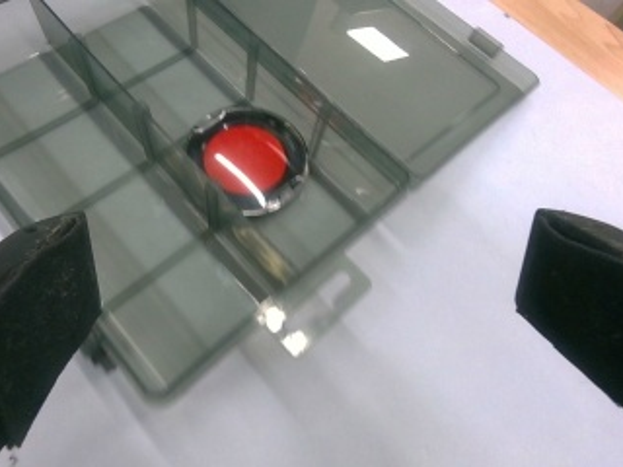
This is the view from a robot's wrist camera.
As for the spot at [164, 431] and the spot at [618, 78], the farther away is the spot at [618, 78].
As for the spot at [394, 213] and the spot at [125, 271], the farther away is the spot at [394, 213].
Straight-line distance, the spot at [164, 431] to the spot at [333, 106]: 15.2 cm.
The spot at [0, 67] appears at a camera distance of 21.2 cm.
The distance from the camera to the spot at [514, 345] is 20.0 cm.
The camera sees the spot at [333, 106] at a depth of 18.9 cm.
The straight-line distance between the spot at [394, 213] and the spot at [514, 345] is 8.2 cm.
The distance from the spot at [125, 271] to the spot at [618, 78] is 36.0 cm.
